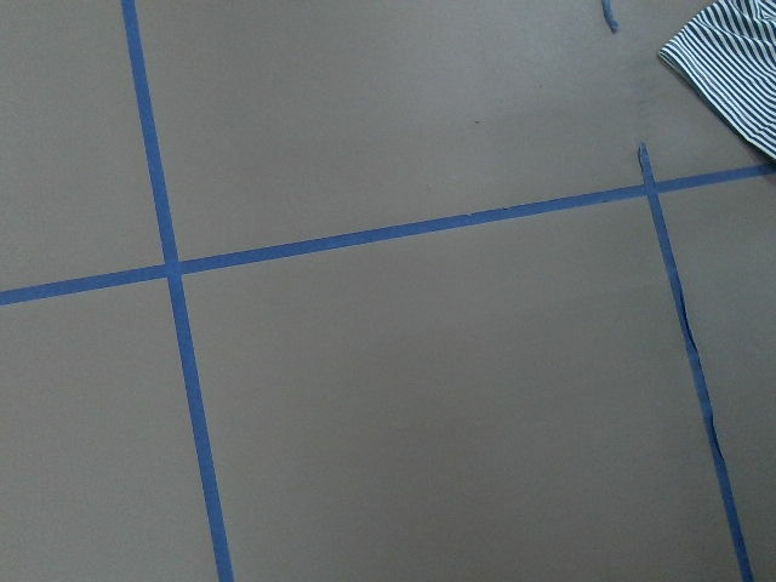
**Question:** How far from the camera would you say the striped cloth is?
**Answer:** Roughly 519 mm.

